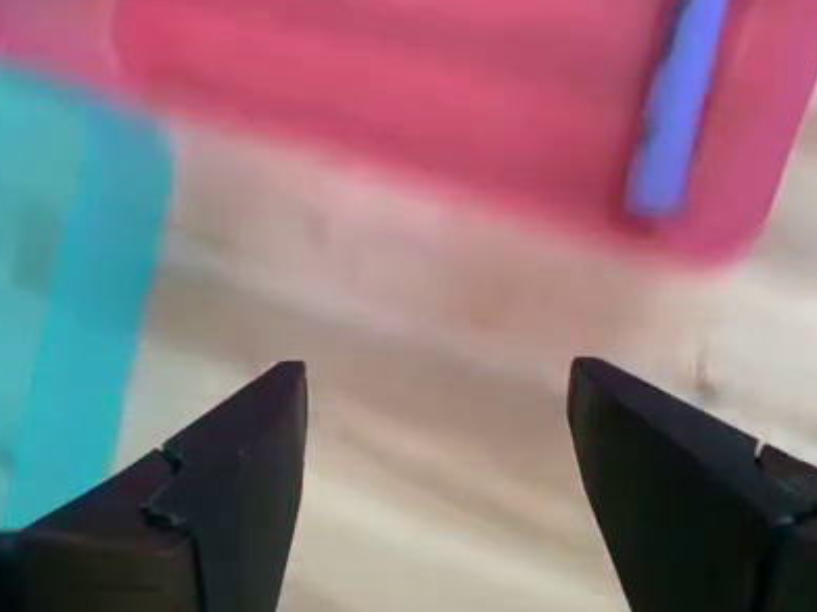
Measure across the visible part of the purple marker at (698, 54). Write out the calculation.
Real size: about 1.6 cm
Opposite edges: (667, 47), (715, 59)
Size in the image = sqrt((715 - 667)^2 + (59 - 47)^2) = 49 px
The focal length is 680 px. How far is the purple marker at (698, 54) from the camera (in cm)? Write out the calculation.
Depth = focal length * real size / size in the image = 680 * 1.6 / 49 = 22.2 cm
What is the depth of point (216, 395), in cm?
27.9
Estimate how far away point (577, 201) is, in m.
0.240
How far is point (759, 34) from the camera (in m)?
0.222
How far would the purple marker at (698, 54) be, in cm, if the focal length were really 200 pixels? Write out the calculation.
Depth = focal length * real size / size in the image = 200 * 1.6 / 49 = 6.5 cm
